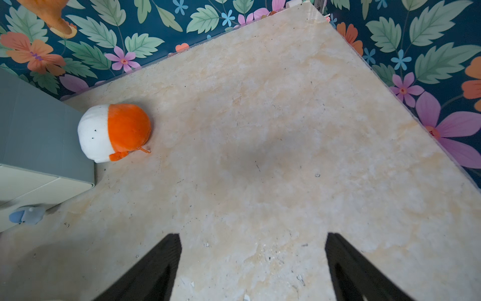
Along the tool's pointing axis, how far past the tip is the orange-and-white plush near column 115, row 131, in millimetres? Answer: About 172 mm.
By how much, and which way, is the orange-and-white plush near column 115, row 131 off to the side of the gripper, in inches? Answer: 8 in to the left.
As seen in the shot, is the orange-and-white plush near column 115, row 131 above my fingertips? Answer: Yes.
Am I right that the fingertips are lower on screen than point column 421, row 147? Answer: Yes.
